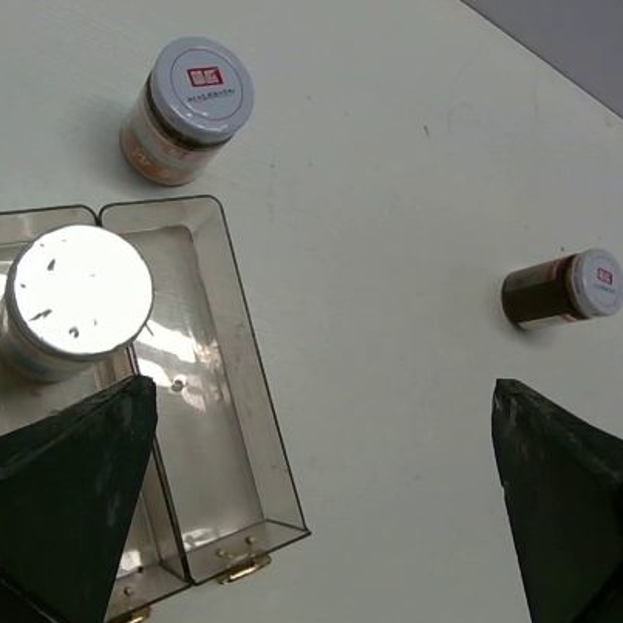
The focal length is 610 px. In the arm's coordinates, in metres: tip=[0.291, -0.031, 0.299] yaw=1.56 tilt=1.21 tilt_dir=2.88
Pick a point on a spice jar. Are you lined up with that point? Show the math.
Spice jar: pixel (194, 104)
Spot straight below the gripper: (86, 439)
Offset right in the picture: about 0.020 m
Offset up in the picture: about 0.189 m
Picture right, in the arm's axes = (cos(yaw), sin(yaw)) = (cos(1.56), sin(1.56)) = (0.011, 1.000)
Picture up, in the arm's axes = (-sin(yaw), cos(yaw)) = (-1.000, 0.011)
Move = offset right * picture right + offset up * picture up = 0.020 * (0.011, 1.000) + 0.189 * (-1.000, 0.011) = (-0.189, 0.022) m
New position = tip + move = (0.291, -0.031) + (-0.189, 0.022) = (0.102, -0.009) m
Length of the move = sqrt((-0.189)^2 + 0.022^2) = 0.190 m
Lined up (within 0.02 m)? 0.190 >= 0.02, so no
